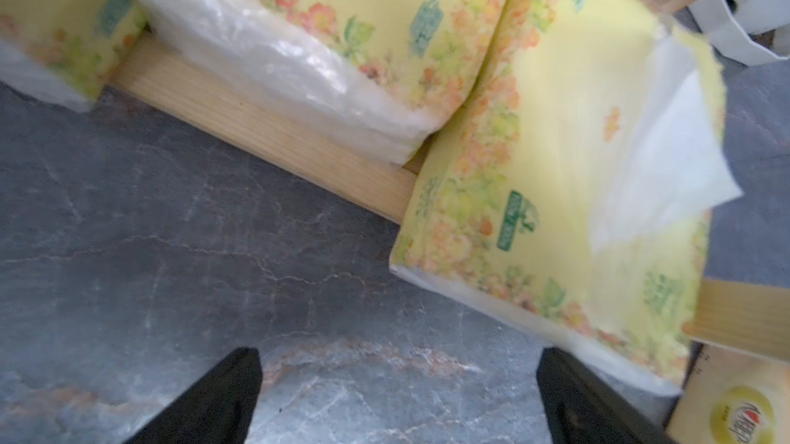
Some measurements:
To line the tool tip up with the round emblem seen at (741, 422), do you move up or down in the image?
Down.
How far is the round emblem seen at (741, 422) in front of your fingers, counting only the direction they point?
Around 3.2 cm.
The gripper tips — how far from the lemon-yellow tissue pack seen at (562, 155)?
Around 8.0 cm.
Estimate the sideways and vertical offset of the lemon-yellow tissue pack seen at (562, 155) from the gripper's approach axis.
5.1 cm right, 5.8 cm up.
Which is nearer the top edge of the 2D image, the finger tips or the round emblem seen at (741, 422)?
The finger tips.
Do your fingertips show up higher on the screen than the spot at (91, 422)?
Yes.
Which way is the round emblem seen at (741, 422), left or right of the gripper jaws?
Right.
